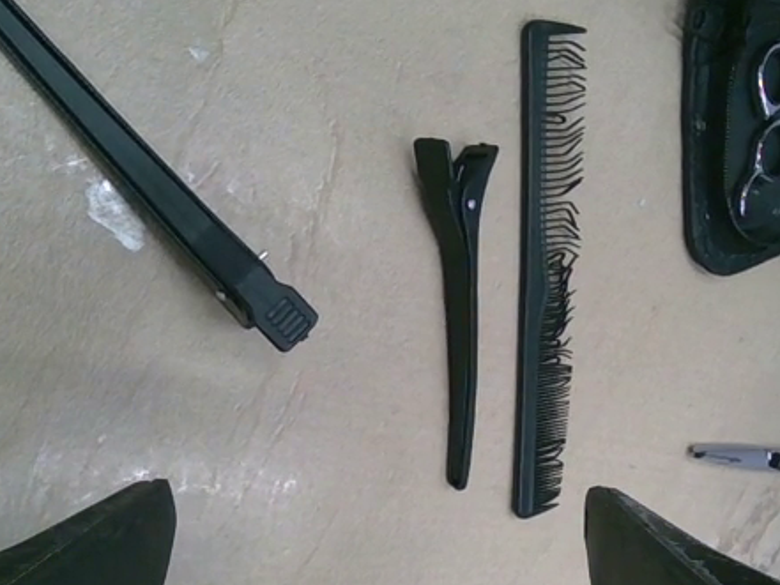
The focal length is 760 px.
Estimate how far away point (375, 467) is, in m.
0.244
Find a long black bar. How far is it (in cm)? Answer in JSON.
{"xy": [262, 301], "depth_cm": 18.5}
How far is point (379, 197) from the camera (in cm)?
22.2
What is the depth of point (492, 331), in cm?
25.9
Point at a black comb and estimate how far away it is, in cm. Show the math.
Location: (552, 75)
Endpoints: (545, 510), (555, 24)
Size in the image = √((555 − 545)² + (510 − 24)²) = 486 px
Actual size ≈ 17.0 cm
Distance = focal length × actual size ÷ size in the image = 760 × 17.0 ÷ 486 = 26.6 cm
